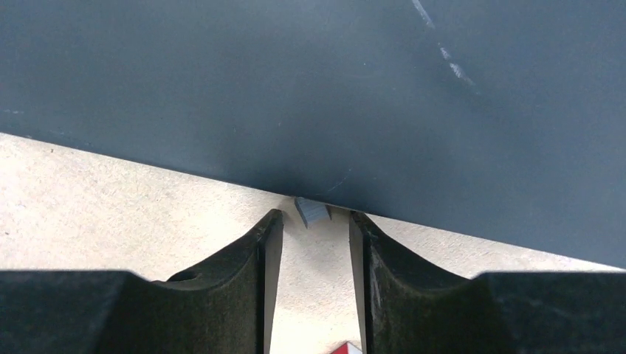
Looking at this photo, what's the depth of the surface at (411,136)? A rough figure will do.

91 mm

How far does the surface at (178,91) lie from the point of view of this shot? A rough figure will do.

87 mm

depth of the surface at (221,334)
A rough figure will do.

61 mm

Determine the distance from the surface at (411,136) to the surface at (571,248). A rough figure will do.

69 mm

